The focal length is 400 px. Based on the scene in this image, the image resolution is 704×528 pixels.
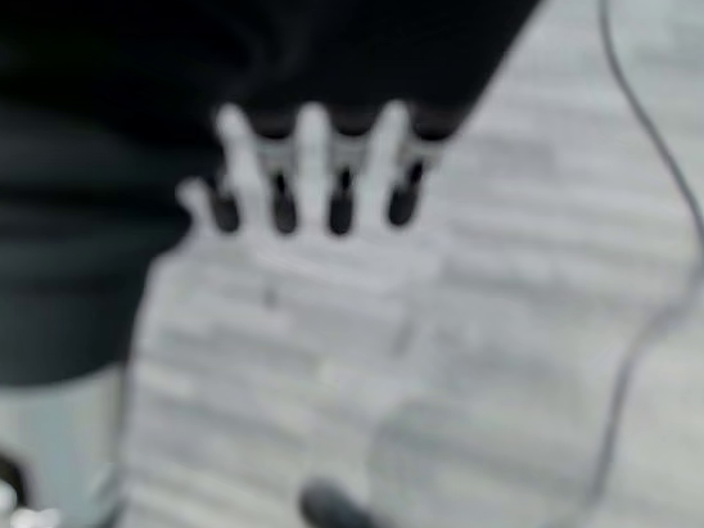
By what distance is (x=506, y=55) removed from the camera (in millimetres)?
95

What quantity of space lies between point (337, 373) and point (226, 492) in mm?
262

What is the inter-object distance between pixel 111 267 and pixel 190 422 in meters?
0.654

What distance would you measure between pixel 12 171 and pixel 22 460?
5.37 inches

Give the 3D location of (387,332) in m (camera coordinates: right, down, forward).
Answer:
(0.058, 0.113, 0.666)

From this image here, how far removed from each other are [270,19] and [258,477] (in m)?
0.685

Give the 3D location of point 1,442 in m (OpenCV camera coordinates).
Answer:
(-0.125, 0.064, 0.131)

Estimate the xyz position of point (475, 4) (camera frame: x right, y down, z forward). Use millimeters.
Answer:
(23, -48, 81)

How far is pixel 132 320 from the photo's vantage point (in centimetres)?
12.8

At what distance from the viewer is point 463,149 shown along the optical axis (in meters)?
0.760

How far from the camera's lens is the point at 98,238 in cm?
9.4

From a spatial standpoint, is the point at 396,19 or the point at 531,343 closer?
the point at 396,19

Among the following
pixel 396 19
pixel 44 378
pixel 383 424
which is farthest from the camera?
pixel 383 424

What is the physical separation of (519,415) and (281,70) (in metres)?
0.630

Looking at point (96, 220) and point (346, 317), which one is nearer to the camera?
point (96, 220)

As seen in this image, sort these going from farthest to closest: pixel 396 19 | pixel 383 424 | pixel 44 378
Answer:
pixel 383 424
pixel 44 378
pixel 396 19

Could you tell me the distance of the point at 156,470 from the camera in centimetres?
63.9

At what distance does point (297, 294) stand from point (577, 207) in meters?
0.482

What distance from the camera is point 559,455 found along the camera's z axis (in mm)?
572

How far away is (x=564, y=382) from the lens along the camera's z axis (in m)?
0.606

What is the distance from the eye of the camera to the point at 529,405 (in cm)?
60.0

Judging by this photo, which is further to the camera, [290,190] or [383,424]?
[383,424]

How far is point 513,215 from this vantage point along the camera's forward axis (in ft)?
2.324
